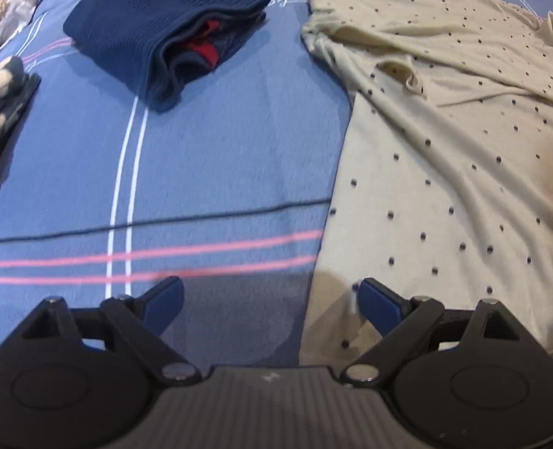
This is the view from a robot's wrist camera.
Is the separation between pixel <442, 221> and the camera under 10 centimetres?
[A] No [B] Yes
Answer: A
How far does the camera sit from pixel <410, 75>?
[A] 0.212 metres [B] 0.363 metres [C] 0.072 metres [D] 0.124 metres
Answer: A
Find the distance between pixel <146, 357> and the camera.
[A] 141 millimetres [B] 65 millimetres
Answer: B
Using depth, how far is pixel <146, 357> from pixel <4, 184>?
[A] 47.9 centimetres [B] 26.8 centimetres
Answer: B
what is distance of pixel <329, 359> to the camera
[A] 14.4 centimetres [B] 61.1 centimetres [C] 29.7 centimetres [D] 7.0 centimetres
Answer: A
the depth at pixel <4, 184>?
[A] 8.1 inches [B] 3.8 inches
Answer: A
